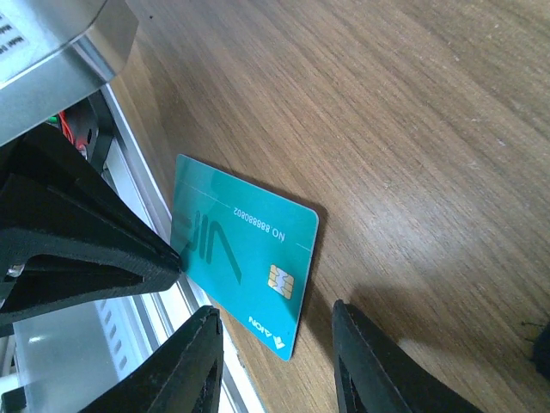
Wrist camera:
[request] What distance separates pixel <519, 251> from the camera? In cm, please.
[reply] 6.7 cm.
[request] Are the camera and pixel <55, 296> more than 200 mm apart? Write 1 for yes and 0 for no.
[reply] 0
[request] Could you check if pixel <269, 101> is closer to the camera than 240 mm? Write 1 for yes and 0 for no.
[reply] 1
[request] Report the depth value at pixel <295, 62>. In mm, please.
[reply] 105 mm.
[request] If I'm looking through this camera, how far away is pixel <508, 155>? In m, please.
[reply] 0.068 m.
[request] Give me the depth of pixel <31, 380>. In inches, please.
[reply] 17.5 in.
